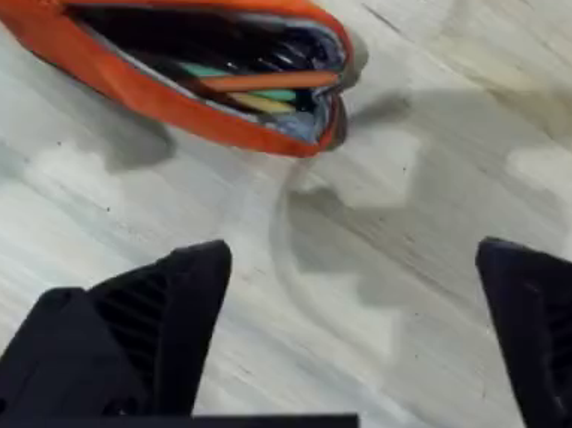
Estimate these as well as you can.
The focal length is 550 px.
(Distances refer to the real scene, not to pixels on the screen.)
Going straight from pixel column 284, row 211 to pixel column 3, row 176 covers 21 cm.
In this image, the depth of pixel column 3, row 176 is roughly 44 cm.
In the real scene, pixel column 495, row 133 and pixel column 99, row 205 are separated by 29 cm, point to point.
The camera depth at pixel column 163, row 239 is 42 cm.
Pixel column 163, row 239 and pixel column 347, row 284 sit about 14 cm from each other.
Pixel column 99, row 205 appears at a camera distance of 43 cm.
